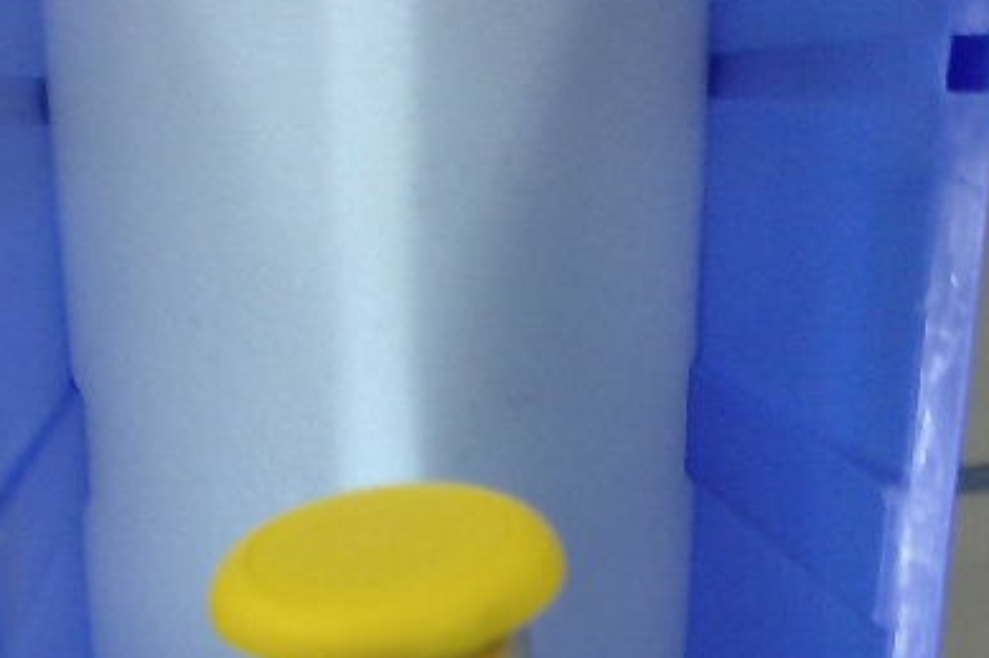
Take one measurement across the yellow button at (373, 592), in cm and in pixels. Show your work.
Real size: about 4.3 cm
Edge pixels: (218, 624), (562, 555)
Size in the image = sqrt((562 - 218)^2 + (624 - 555)^2) = 351 px
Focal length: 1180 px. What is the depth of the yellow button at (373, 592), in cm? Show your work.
Distance = focal length * real size / size in the image = 1180 * 4.3 / 351 = 14.5 cm
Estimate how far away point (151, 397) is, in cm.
32.6
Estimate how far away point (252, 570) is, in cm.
14.3
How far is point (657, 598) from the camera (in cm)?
34.7
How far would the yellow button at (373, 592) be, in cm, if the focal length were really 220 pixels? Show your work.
Distance = focal length * real size / size in the image = 220 * 4.3 / 351 = 2.7 cm
